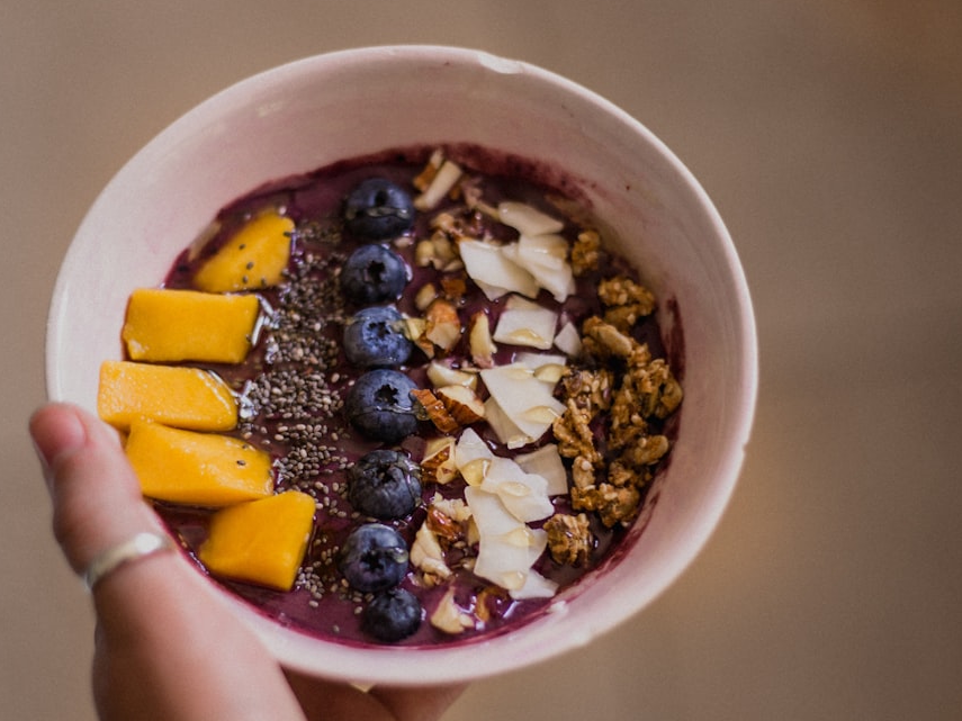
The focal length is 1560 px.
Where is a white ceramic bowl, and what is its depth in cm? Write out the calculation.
Location: (446, 114)
Endpoints: (164, 131), (738, 457)
Apparent size = √((738 - 164)² + (457 - 131)²) = 660 px
Physical size ≈ 14.8 cm
Depth = focal length × physical size / apparent size = 1560 × 14.8 / 660 = 35.0 cm
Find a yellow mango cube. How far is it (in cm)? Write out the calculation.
Location: (197, 466)
Endpoints: (126, 450), (273, 483)
Apparent size = √((273 - 126)² + (483 - 450)²) = 151 px
Physical size ≈ 3.3 cm
Depth = focal length × physical size / apparent size = 1560 × 3.3 / 151 = 34.1 cm
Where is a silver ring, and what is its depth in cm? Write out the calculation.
Location: (124, 556)
Endpoints: (80, 577), (165, 535)
Apparent size = √((165 - 80)² + (577 - 535)²) = 95 px
Physical size ≈ 1.9 cm
Depth = focal length × physical size / apparent size = 1560 × 1.9 / 95 = 31.2 cm
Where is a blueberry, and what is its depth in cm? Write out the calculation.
Location: (383, 406)
Endpoints: (360, 376), (406, 436)
Apparent size = √((406 - 360)² + (436 - 376)²) = 76 px
Physical size ≈ 1.7 cm
Depth = focal length × physical size / apparent size = 1560 × 1.7 / 76 = 34.9 cm
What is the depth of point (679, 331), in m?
0.353
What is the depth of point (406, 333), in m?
0.355
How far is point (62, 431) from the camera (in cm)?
31.4
